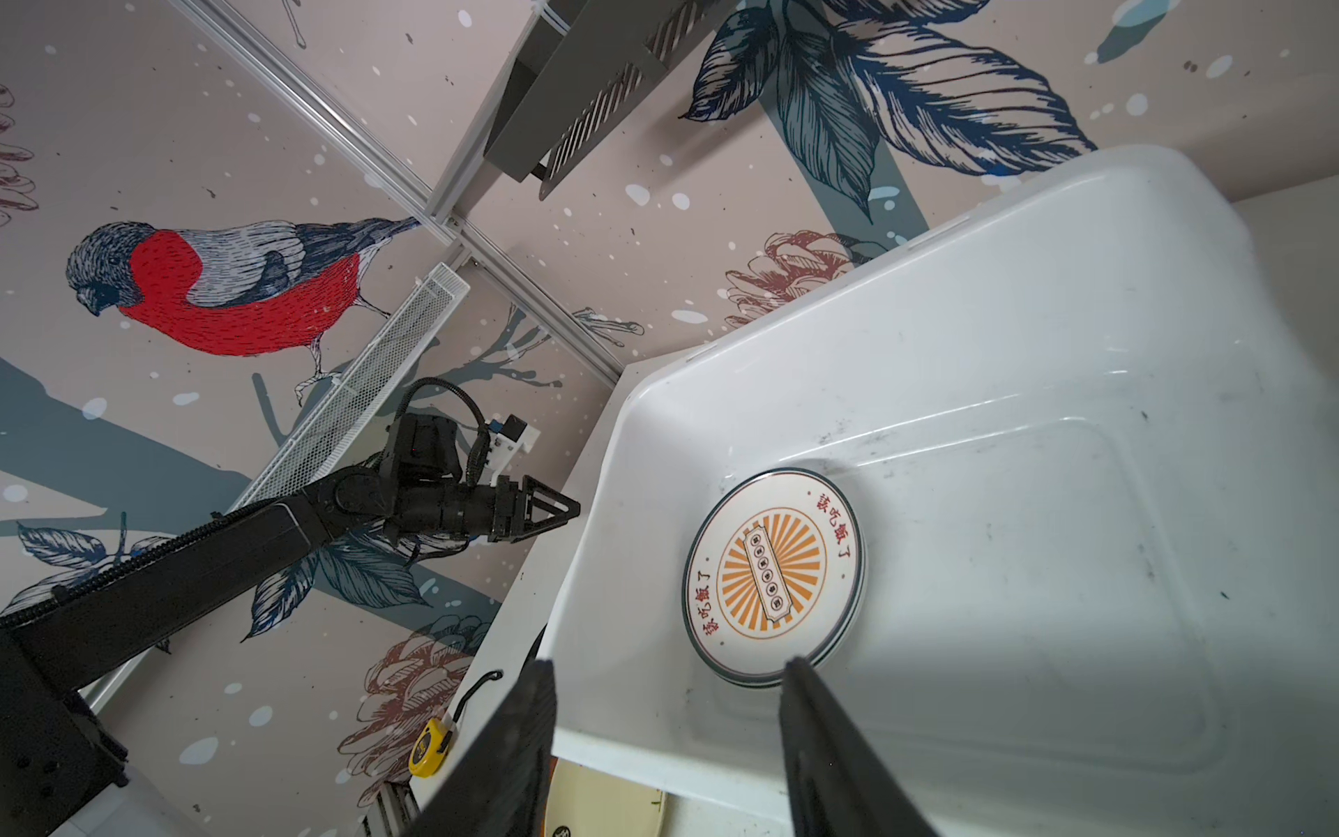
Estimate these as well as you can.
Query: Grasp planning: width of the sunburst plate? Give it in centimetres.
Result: 17.2
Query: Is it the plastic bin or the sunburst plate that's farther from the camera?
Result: sunburst plate
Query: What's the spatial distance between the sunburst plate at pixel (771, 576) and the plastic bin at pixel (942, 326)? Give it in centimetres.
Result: 23.1
